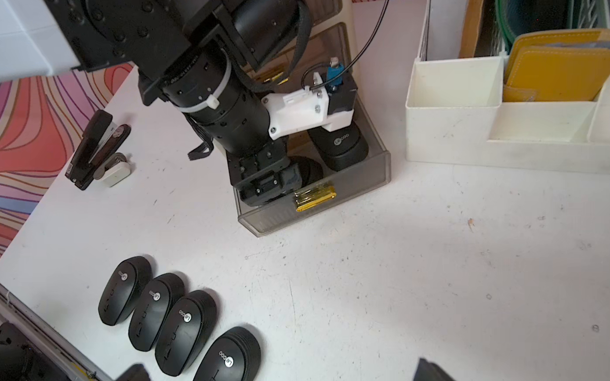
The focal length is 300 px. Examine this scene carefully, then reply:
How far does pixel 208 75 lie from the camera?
0.240 meters

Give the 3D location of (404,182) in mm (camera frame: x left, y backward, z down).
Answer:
(-125, -389, -8)

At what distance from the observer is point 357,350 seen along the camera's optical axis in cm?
30.8

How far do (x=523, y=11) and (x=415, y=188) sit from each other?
18.5 cm

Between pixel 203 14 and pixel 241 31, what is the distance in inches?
1.16

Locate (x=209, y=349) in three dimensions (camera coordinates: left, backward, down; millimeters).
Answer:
(112, -327, 173)

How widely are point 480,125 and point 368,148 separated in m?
0.115

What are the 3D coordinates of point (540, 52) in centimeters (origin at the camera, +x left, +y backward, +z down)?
(-21.0, -28.9, -11.5)

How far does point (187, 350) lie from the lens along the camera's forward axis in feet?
1.117

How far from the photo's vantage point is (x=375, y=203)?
386 millimetres

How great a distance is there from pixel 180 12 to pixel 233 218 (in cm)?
27.5

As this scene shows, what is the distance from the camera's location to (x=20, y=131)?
1.982 feet

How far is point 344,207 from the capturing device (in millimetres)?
395

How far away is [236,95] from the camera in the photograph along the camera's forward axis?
0.880ft

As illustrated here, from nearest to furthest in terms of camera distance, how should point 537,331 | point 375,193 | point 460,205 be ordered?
point 537,331
point 460,205
point 375,193

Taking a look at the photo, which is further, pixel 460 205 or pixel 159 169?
pixel 159 169

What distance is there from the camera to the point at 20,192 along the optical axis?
61.0 centimetres

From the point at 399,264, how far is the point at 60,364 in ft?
1.614

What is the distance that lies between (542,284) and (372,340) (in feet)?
0.563

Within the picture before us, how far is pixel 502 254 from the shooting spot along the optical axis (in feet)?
1.045

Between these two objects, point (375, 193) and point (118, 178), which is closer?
point (375, 193)

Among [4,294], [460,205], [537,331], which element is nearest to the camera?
[537,331]

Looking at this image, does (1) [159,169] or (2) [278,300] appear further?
(1) [159,169]
